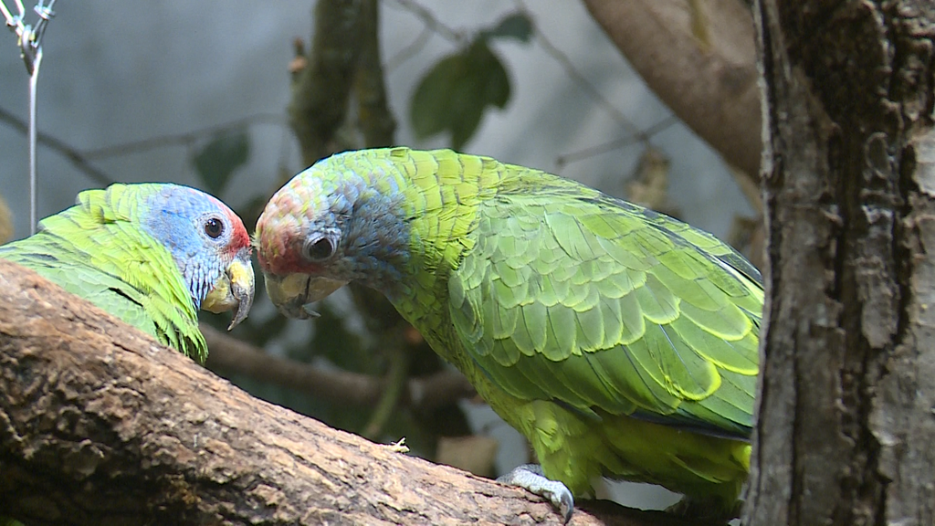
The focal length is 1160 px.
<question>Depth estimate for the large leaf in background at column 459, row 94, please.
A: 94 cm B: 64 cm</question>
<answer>A</answer>
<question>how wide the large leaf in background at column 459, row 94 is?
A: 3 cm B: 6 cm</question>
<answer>B</answer>
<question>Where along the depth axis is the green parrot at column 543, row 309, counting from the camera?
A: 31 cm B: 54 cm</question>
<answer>B</answer>
